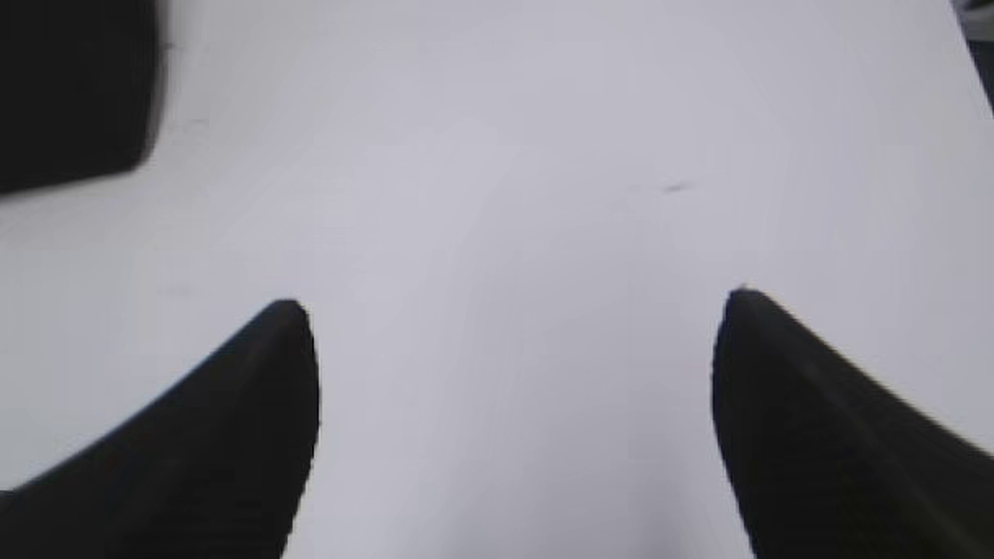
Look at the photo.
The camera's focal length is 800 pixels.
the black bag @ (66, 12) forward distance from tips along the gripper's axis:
237 mm.
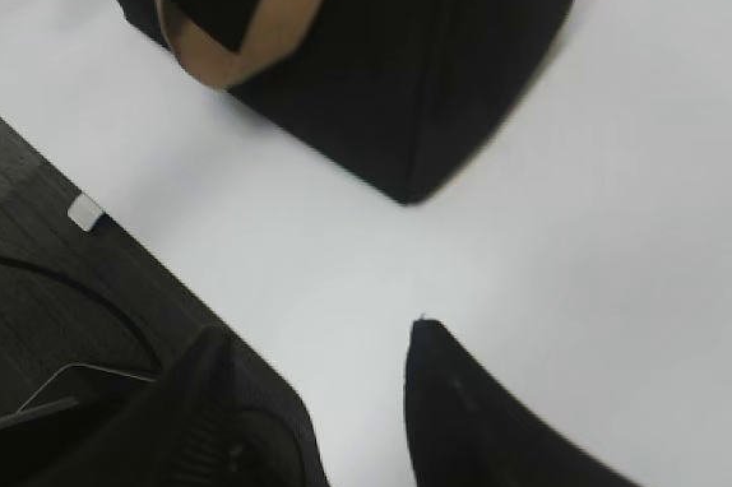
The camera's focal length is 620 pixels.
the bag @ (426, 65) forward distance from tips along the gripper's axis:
177 mm.
